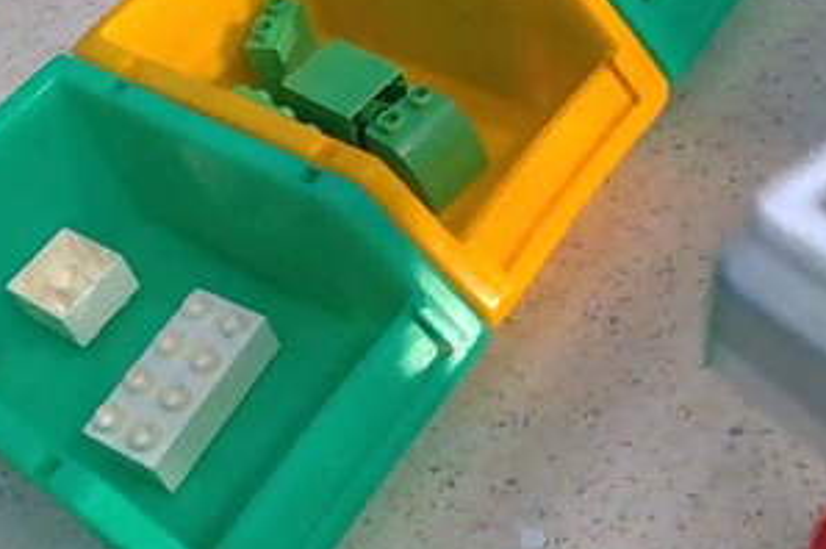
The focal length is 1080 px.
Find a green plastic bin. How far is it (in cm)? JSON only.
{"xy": [206, 206], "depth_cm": 39.6}
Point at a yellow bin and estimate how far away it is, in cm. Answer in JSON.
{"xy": [489, 15], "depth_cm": 41.8}
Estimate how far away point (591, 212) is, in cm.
40.6
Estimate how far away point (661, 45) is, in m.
0.394
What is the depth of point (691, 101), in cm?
43.2
